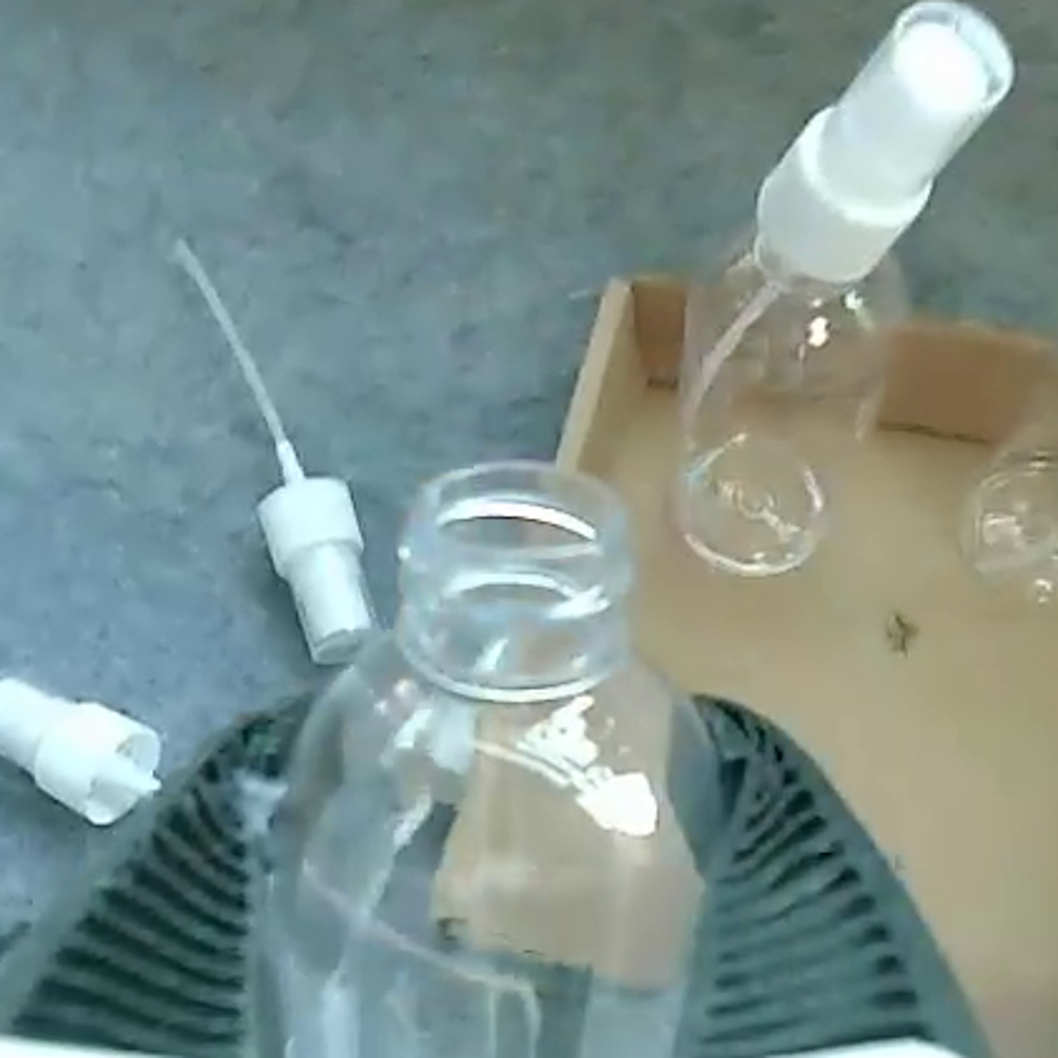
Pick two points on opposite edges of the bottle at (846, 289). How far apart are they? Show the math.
Physical size: about 3.3 cm
Endpoints: (740, 246), (906, 313)
Size in the image = sqrt((906 - 740)^2 + (313 - 246)^2) = 179 px
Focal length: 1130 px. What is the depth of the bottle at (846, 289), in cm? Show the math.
Distance from the camera = focal length * physical size / size in the image = 1130 * 3.3 / 179 = 20.8 cm
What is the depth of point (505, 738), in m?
0.106
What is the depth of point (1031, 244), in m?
0.317
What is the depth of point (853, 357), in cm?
20.6
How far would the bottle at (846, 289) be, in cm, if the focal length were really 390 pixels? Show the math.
Distance from the camera = focal length * physical size / size in the image = 390 * 3.3 / 179 = 7.2 cm
